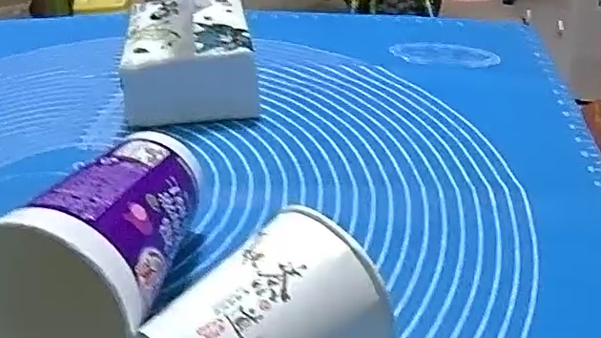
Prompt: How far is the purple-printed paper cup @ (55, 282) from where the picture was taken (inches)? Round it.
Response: Estimated at 10 in.

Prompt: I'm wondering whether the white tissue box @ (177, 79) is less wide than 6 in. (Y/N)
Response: Y

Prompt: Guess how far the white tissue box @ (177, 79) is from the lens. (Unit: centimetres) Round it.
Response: Maybe 45 cm.

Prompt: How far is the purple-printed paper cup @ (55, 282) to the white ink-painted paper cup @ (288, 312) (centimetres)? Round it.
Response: I'd say 9 cm.

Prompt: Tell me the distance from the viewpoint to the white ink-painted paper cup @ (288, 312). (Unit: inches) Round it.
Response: Roughly 9 in.

